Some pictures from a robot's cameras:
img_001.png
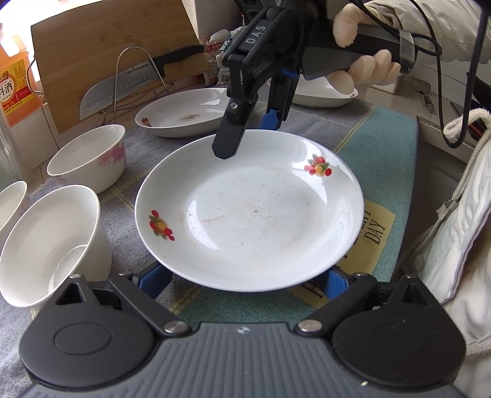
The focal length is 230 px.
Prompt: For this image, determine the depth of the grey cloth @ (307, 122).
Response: 318 millimetres

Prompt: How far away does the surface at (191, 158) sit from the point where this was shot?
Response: 204 millimetres

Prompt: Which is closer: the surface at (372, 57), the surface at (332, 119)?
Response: the surface at (372, 57)

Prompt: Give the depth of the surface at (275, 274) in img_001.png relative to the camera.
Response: 135 millimetres

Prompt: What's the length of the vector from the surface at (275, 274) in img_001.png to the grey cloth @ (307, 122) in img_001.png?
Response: 260 millimetres

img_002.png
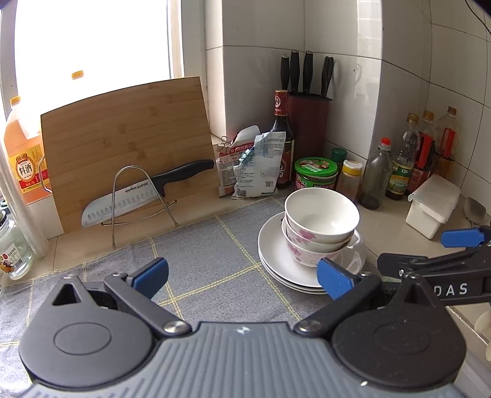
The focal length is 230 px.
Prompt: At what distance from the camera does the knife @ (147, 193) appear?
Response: 410 millimetres

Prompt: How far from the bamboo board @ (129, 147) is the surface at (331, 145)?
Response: 494 millimetres

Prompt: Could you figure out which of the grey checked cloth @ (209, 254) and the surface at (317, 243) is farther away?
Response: the grey checked cloth @ (209, 254)

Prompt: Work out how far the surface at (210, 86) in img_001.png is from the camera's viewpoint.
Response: 506 millimetres

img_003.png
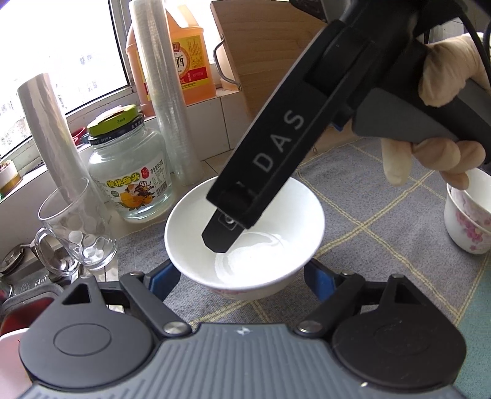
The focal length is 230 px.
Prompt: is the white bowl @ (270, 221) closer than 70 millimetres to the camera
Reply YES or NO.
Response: NO

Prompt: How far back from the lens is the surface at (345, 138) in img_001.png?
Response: 283 millimetres

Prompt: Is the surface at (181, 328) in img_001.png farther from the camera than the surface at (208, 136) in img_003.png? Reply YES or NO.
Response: NO

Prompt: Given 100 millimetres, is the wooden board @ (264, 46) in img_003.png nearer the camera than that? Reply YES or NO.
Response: NO

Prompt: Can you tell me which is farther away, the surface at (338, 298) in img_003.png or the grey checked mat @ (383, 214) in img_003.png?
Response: the grey checked mat @ (383, 214) in img_003.png

